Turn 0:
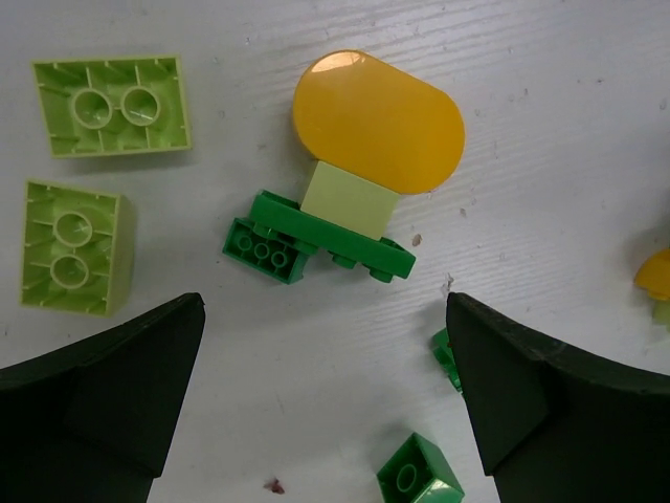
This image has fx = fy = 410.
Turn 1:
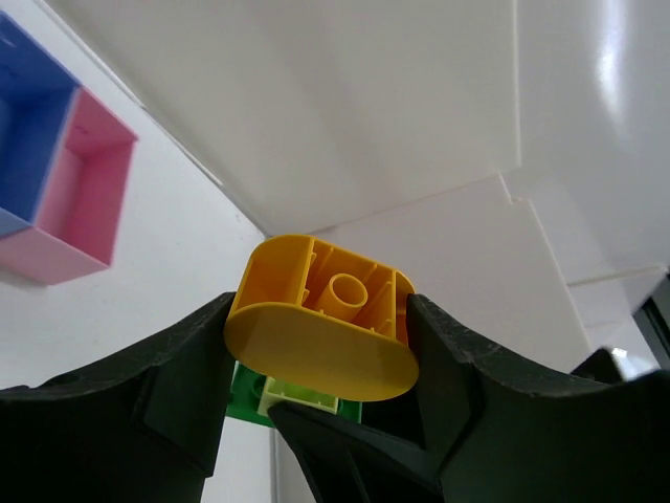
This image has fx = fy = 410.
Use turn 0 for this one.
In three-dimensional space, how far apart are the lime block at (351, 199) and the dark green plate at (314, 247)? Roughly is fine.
The distance is about 2 centimeters.
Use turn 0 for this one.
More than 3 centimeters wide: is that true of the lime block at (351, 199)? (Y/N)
N
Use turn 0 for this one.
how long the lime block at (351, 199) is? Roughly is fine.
I'd say 3 centimeters.
